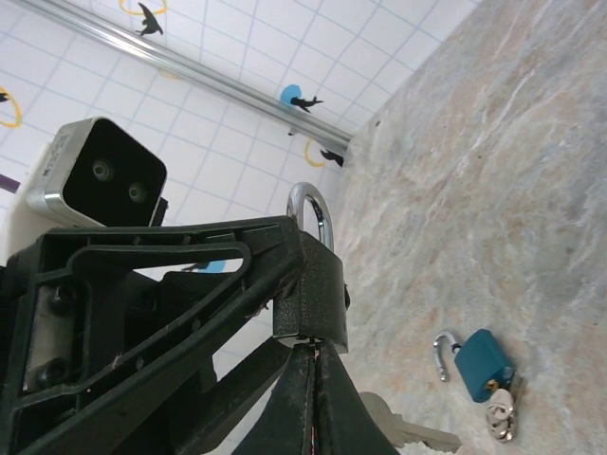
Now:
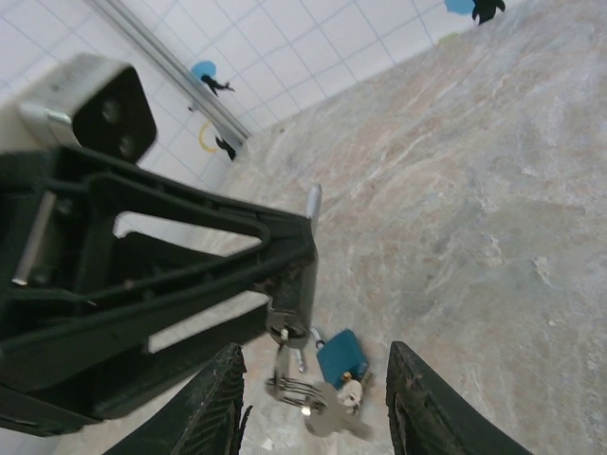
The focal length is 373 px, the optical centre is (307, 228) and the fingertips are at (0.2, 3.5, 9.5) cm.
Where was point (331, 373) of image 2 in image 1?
[473, 381]
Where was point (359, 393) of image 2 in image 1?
[511, 404]
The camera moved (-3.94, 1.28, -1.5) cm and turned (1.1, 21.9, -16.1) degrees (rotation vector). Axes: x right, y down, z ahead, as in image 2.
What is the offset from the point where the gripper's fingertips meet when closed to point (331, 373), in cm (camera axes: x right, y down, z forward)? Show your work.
In image 1: (473, 381)
Lens distortion: small
Without the rotation = (473, 381) rotated by (-1.1, -21.9, 16.1) degrees = (277, 397)
Disparity in x = 277 − 331 = -54 px
Pixels from centre = 277 − 307 = -30 px
Depth = (focal length × move right − pixels from centre × move ahead) ÷ disparity = (373 × (-3.94) − (-30) × (-1.5)) ÷ (-54) = (-1469.62 − 45) ÷ (-54) = -1514.62 ÷ (-54) = 28.0 cm
Right of the camera = (x − centre x) × depth ÷ focal length = (331 − 307) × 28.0 ÷ 373 = 1.8 cm
Down from the camera = (y − centre y) × depth ÷ focal length = (373 − 228) × 28.0 ÷ 373 = 10.9 cm
From the fingertips = (right, down, depth) − fingertips = (1.8, 10.9, 28.0) − (0.2, 3.5, 9.5) = (1.6, 7.4, 18.5) cm
Between the fingers? no
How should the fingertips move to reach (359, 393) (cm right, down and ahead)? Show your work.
In image 1: (511, 404)
Lens distortion: small
Without the rotation = (511, 404) rotated by (-1.1, -21.9, 16.1) degrees = (304, 422)
Disparity in x = 304 − 359 = -55 px
Pixels from centre = 304 − 307 = -3 px
Depth = (focal length × move right − pixels from centre × move ahead) ÷ disparity = (373 × (-3.94) − (-3) × (-1.5)) ÷ (-55) = (-1469.62 − 4.5) ÷ (-55) = -1474.12 ÷ (-55) = 26.8 cm
Right of the camera ≈ 3.8 cm
Down from the camera ≈ 12.0 cm
From the fingertips = (right, down, depth) − fingertips = (3.8, 12.0, 26.8) − (0.2, 3.5, 9.5) = (3.6, 8.5, 17.3) cm
Between the fingers? no
